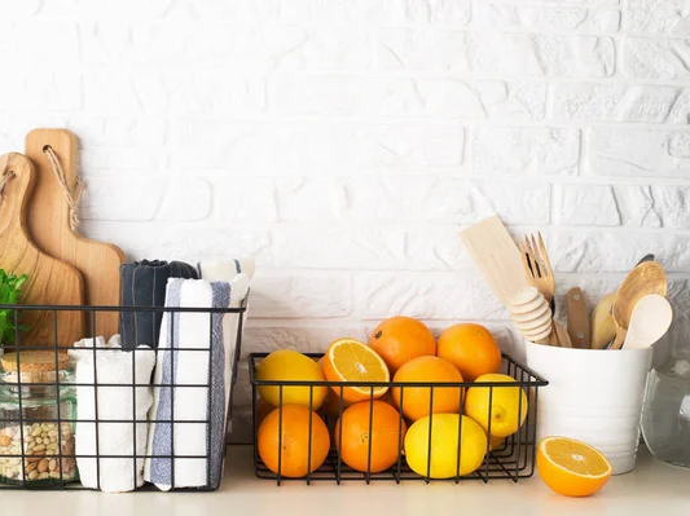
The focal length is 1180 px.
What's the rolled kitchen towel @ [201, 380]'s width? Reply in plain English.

Around 7.2 centimetres across.

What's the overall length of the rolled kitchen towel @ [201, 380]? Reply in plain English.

It comes to about 19.5 centimetres.

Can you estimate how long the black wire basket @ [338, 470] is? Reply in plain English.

It's about 29.1 centimetres long.

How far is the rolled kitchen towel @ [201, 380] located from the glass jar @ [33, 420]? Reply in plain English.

16.4 centimetres or so.

